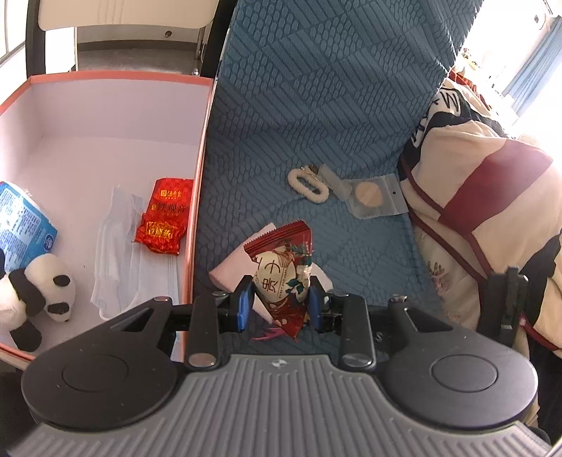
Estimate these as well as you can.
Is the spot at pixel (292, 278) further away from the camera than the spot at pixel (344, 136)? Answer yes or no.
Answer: No
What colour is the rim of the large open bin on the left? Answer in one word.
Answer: Orange
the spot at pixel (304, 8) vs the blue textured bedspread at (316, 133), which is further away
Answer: Looks like the blue textured bedspread at (316, 133).
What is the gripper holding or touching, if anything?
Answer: The gripper is holding a small, shiny packet with a dark red, brown and cream design between its two fingers.
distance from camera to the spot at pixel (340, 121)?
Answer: Maybe 15.3 in.
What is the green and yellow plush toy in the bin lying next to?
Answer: The plush toy in the bin is black and white, not green and yellow, and it lies next to a blue and white package.
